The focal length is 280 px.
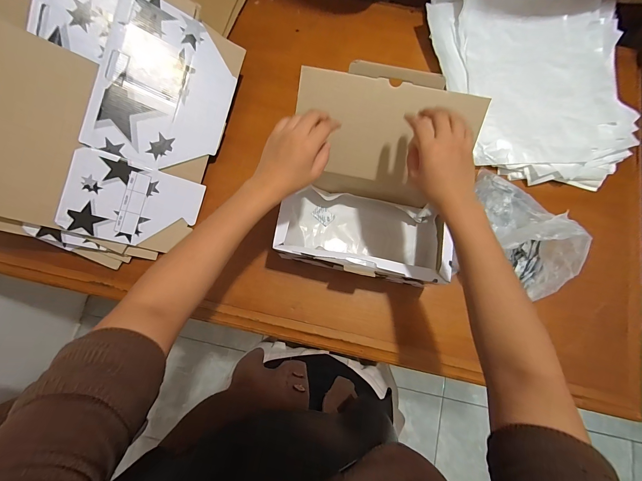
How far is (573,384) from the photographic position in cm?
52.1

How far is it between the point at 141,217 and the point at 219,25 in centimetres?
45.4

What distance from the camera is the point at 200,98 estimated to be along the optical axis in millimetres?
524

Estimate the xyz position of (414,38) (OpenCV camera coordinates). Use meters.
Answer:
(0.210, -0.455, 0.632)

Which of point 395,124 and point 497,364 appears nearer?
point 497,364

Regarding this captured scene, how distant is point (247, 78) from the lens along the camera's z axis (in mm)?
608

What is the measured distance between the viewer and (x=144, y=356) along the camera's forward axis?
24.4 centimetres

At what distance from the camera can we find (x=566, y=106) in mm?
574

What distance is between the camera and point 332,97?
42.6cm

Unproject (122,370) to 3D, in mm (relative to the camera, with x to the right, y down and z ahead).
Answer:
(-157, 103, 221)

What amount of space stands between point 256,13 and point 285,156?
1.667 feet

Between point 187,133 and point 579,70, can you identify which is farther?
point 579,70

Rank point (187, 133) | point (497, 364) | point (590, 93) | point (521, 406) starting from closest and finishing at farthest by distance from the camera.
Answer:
point (521, 406) → point (497, 364) → point (187, 133) → point (590, 93)

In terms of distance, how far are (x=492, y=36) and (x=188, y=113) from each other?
2.148 ft

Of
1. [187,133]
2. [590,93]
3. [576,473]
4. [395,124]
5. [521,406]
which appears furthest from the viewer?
[590,93]

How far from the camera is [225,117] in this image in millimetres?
550

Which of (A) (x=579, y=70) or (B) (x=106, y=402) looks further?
(A) (x=579, y=70)

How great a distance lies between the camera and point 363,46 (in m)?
0.630

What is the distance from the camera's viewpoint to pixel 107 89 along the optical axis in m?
0.461

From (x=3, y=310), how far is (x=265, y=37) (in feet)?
3.667

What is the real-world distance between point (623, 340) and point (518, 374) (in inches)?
17.24

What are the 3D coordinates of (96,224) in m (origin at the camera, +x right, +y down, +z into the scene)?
(-0.383, -0.026, 0.479)

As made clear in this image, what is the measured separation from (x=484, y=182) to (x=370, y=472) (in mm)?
509
